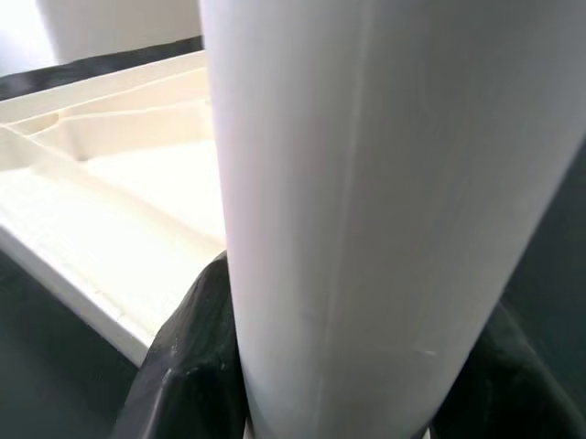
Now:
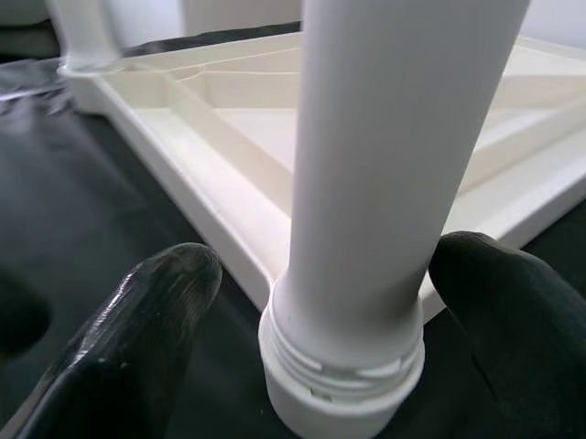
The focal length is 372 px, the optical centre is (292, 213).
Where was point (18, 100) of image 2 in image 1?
out of view
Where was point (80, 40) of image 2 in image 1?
out of view
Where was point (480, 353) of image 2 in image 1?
on the gripper
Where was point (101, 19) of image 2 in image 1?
out of view
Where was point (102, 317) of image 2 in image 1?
on the gripper
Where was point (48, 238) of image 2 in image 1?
out of view
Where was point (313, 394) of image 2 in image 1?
out of view
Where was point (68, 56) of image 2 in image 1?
out of view
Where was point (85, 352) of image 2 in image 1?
on the gripper
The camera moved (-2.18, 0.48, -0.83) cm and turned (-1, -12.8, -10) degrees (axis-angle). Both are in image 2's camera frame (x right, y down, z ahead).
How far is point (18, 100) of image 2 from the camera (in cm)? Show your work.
Same point in image 1: out of view, so can't triangulate
Depth ≈ 35.1 cm
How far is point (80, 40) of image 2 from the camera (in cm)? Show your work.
Same point in image 1: out of view, so can't triangulate
Depth ≈ 29.2 cm
